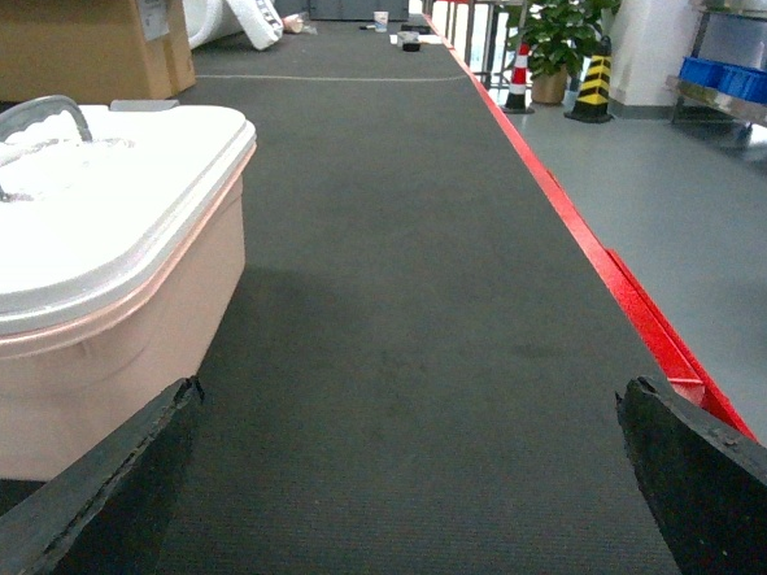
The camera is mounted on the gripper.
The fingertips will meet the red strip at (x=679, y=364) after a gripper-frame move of 26cm to the right, 21cm down and 27cm forward.
